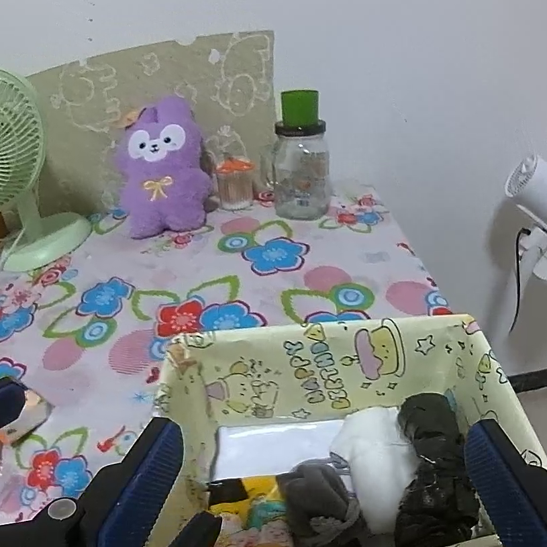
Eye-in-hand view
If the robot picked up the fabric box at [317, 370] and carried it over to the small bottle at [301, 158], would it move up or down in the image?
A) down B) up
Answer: B
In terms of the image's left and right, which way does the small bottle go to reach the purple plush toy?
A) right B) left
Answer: B
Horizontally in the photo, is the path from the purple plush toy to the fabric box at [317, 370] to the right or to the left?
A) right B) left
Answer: A
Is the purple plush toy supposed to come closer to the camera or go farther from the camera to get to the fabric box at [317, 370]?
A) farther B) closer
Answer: B
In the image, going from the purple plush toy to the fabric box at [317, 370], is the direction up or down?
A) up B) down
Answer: B
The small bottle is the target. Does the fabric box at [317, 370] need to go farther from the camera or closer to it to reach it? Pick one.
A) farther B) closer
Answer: A
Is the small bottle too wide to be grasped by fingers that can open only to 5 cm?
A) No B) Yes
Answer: B
